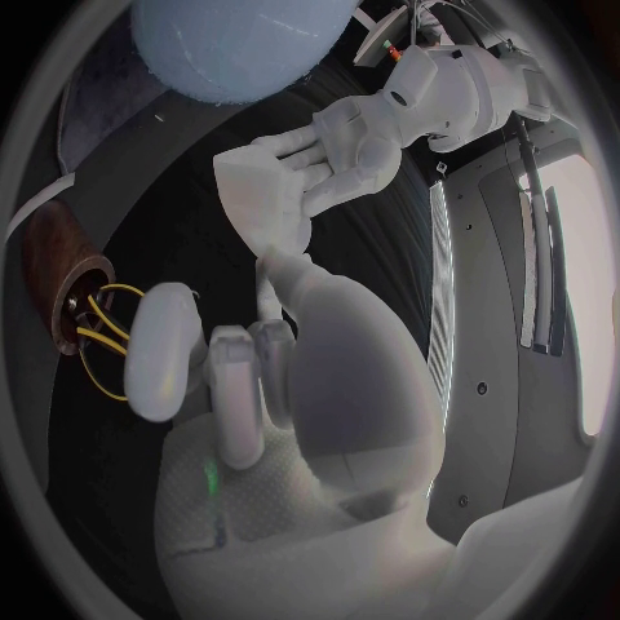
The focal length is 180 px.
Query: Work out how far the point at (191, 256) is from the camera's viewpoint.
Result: 0.490 m or so.
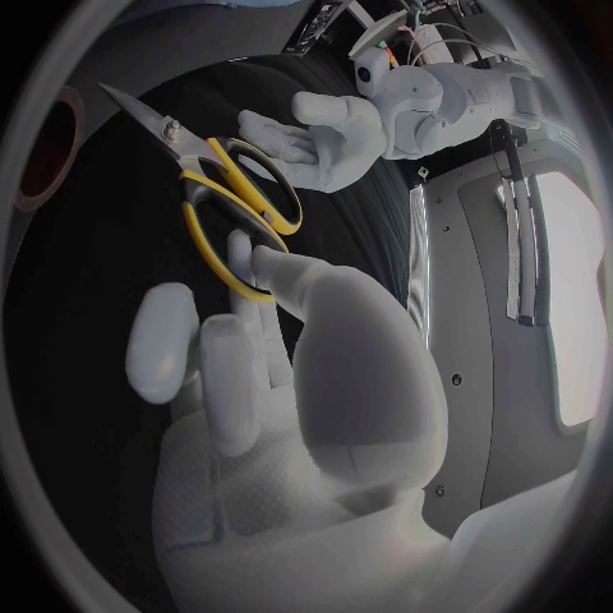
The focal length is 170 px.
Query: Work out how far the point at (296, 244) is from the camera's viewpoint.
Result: 0.712 m or so.
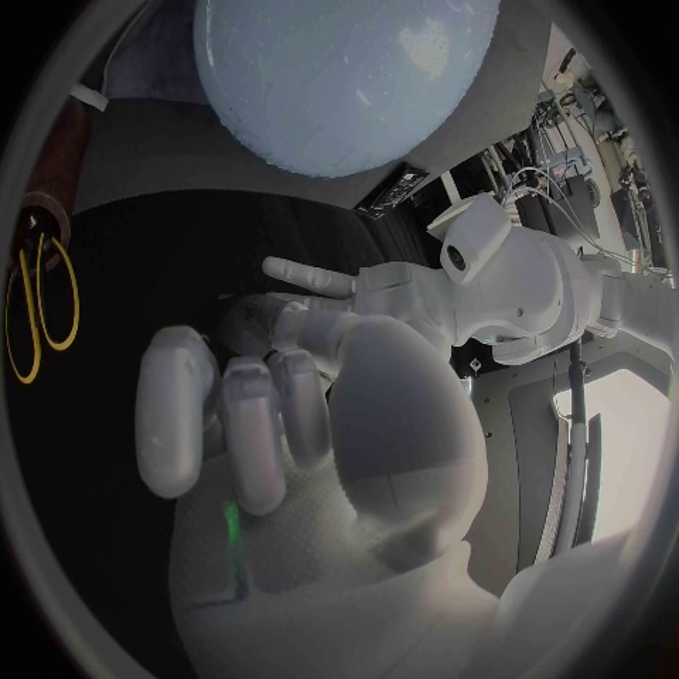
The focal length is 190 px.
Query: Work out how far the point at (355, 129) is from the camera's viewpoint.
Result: 0.069 m or so.
